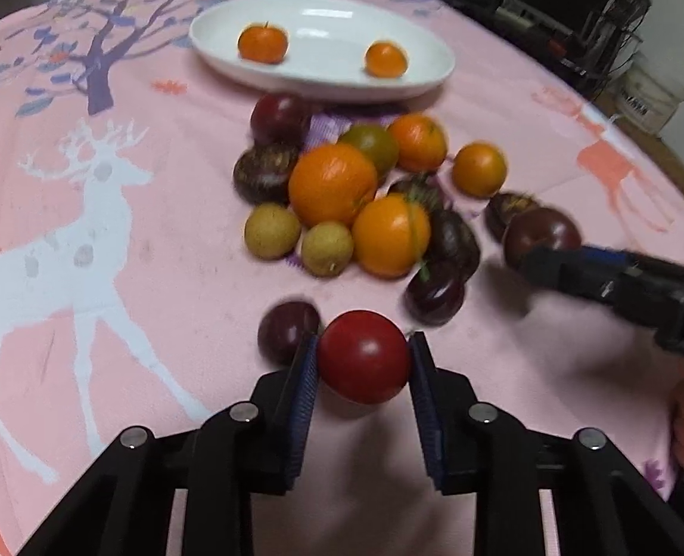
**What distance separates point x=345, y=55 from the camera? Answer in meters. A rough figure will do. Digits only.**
0.32

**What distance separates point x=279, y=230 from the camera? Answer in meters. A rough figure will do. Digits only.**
0.17

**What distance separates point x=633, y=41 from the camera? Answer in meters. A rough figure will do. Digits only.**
0.81

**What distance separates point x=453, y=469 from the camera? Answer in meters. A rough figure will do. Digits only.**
0.07

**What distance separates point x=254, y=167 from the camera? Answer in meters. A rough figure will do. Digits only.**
0.19

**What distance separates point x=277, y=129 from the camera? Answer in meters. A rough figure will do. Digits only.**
0.21

